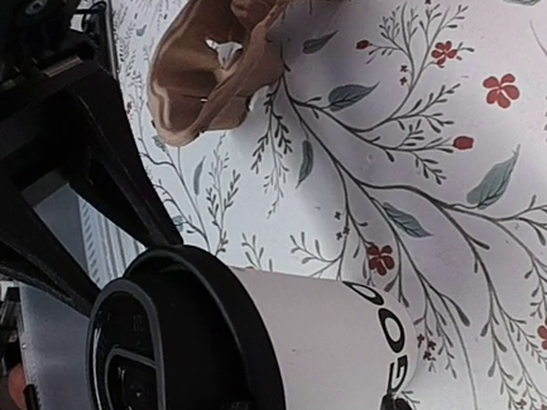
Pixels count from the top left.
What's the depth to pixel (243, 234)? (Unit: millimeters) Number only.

271

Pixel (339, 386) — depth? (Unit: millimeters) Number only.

122

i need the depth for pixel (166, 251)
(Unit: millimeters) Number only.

122

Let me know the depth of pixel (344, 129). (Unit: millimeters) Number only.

223

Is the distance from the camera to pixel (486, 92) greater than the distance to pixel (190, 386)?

yes

